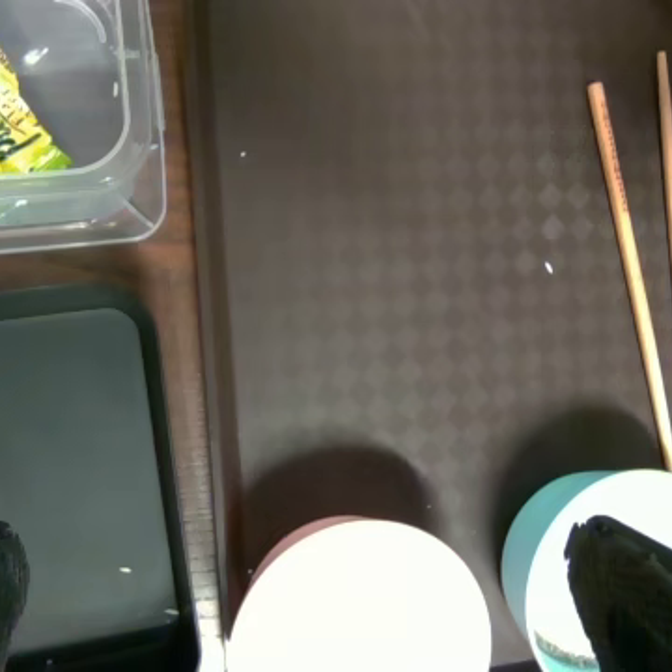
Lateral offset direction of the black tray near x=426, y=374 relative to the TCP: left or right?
right

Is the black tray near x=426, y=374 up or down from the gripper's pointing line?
down

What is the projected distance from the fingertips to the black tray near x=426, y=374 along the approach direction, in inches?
roughly 8.2 in

